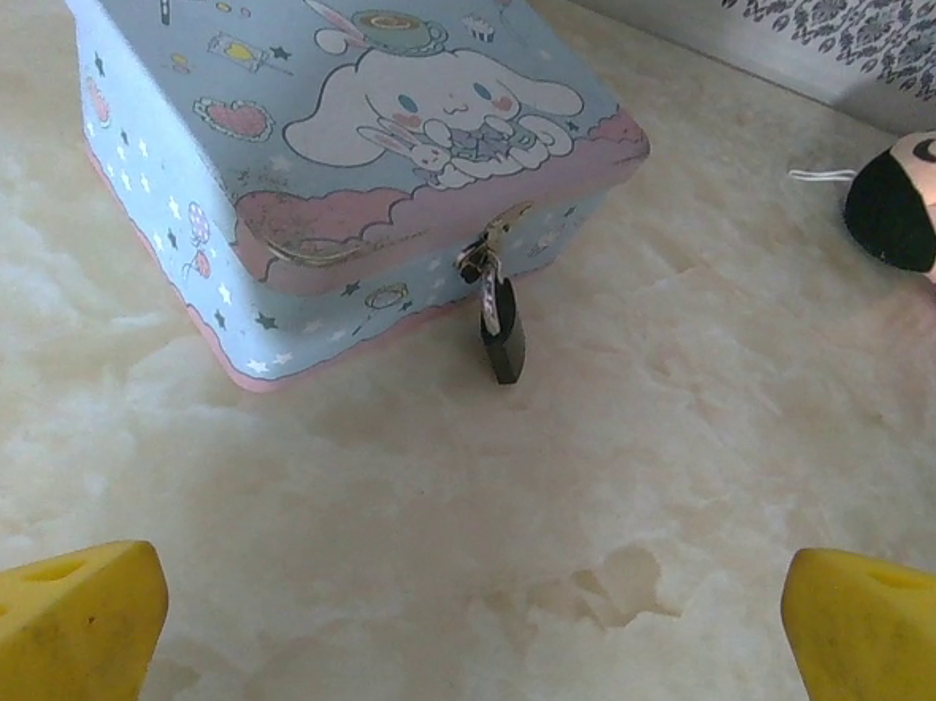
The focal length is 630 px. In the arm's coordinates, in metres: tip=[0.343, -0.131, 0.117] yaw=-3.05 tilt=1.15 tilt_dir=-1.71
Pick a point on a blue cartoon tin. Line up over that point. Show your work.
Blue cartoon tin: at (291, 138)
Spot straight below the gripper: (304, 678)
Offset right in the picture ≈ -0.041 m
Offset up in the picture ≈ 0.118 m
Picture right, in the arm's axes = (cos(yaw), sin(yaw)) = (cos(-3.05), sin(-3.05)) = (-0.996, -0.091)
Picture up, in the arm's axes = (-sin(yaw), cos(yaw)) = (0.091, -0.996)
Move = offset right × picture right + offset up × picture up = -0.041 × (-0.996, -0.091) + 0.118 × (0.091, -0.996) = (0.052, -0.114) m
Target = tip + move = (0.343, -0.131) + (0.052, -0.114) = (0.395, -0.245) m
Distance to move = √(0.052² + (-0.114)²) = 0.125 m
Lined up before moving (within 0.02 m)? 0.125 ≥ 0.02, so no
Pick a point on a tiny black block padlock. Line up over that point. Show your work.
Tiny black block padlock: at (502, 329)
Spot straight below the gripper: (304, 678)
Offset right in the picture ≈ 0.047 m
Offset up in the picture ≈ 0.114 m
Picture right, in the arm's axes = (cos(yaw), sin(yaw)) = (cos(-3.05), sin(-3.05)) = (-0.996, -0.091)
Picture up, in the arm's axes = (-sin(yaw), cos(yaw)) = (0.091, -0.996)
Move = offset right × picture right + offset up × picture up = 0.047 × (-0.996, -0.091) + 0.114 × (0.091, -0.996) = (-0.036, -0.118) m
Target = tip + move = (0.343, -0.131) + (-0.036, -0.118) = (0.307, -0.249) m
Distance to move = √((-0.036)² + (-0.118)²) = 0.123 m
Lined up before moving (within 0.02 m)? 0.123 ≥ 0.02, so no
